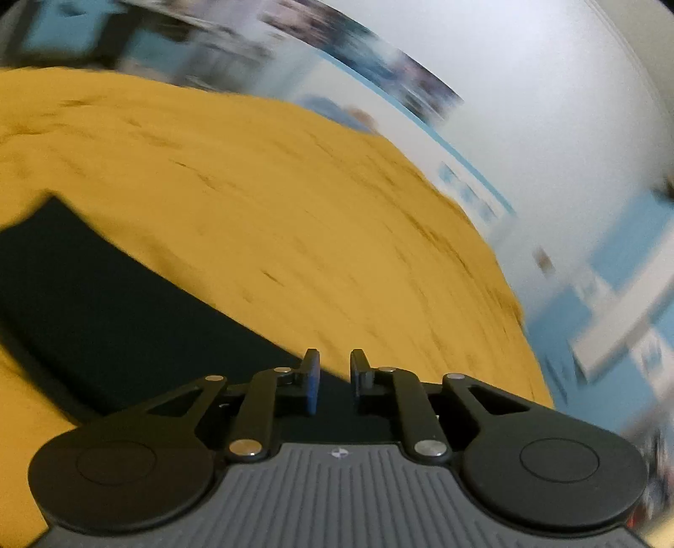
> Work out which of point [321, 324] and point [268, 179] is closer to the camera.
Point [321, 324].
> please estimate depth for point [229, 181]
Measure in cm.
43.3cm.
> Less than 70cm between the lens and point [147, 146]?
Yes.
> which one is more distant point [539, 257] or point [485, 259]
Point [539, 257].
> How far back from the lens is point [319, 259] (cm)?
44.9cm.
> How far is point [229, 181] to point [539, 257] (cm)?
212.8cm.
